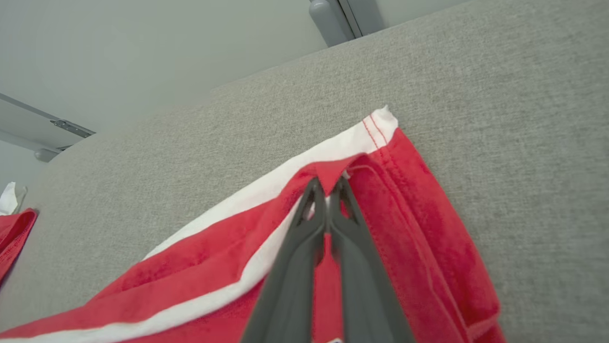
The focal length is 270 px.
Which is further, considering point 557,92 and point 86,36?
point 86,36

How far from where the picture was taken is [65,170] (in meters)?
0.376

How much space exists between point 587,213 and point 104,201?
36.5 cm

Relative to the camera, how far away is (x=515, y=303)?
10.5cm

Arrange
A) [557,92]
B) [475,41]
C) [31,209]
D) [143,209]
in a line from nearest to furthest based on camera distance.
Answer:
[557,92] < [475,41] < [143,209] < [31,209]

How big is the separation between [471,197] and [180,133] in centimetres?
25.2

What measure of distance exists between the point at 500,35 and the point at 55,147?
1283 mm

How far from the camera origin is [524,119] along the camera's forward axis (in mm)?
130

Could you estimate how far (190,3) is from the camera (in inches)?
18.25

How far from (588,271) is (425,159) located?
79mm

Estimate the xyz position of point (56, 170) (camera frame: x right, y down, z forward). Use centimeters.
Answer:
(-35.6, -0.2, 39.3)

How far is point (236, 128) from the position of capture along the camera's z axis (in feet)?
0.763

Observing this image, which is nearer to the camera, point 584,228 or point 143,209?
point 584,228

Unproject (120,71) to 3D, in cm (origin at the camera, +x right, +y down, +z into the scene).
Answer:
(-44.5, -24.3, 66.0)

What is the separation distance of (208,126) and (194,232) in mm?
106

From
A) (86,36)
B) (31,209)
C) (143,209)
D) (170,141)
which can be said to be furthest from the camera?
(86,36)

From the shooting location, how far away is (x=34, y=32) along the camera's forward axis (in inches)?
22.28

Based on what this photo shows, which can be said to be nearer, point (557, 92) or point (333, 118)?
point (557, 92)

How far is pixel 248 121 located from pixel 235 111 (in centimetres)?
2.3

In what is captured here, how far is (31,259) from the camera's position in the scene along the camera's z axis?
31.3 cm

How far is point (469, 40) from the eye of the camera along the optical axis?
0.542ft

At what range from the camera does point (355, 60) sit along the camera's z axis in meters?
0.204

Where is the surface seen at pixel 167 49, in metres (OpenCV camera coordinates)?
(-0.289, -0.258, 0.573)
